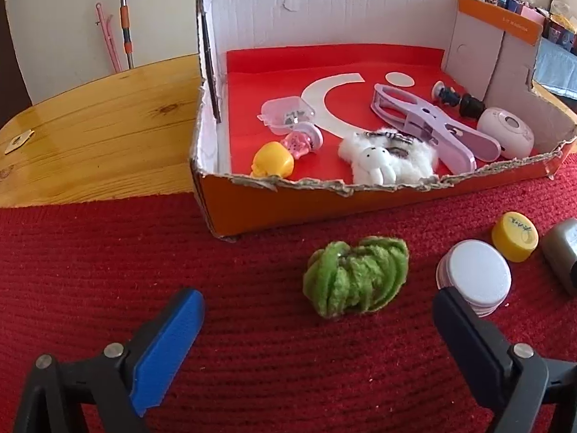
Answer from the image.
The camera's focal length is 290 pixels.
The white-lidded round tin at <474, 275> lies, in relation to the white plush, on the right side of it in the image.
Considering only the image's vertical axis, the way the yellow cap at <515, 237> lies from the white plush is down.
In image terms, the vertical direction the yellow cap at <515, 237> must move to reach the yellow toy is up.
Considering only the image's vertical axis, the way the purple clip lies from the orange cardboard box at <412, 187> is up.
Centring the yellow cap at <515, 237> horizontally in the photo means moving it to the left.
